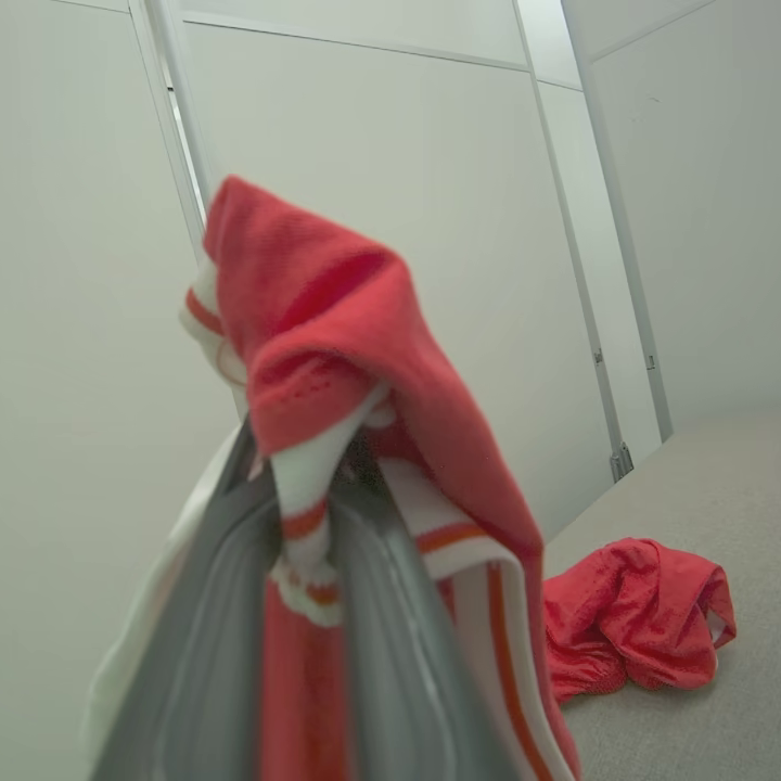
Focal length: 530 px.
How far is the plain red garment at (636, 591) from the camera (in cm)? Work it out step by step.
Real size ~ 12.4 cm
Edges: (630, 538), (647, 689)
Size in pixels = sqrt((647 - 630)**2 + (689 - 538)**2) = 152 px
Depth = focal length * real size / size in pixels = 530 * 12.4 / 152 = 43.2 cm
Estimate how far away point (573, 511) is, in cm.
123.5
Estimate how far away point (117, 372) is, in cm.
66.3
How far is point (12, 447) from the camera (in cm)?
58.6
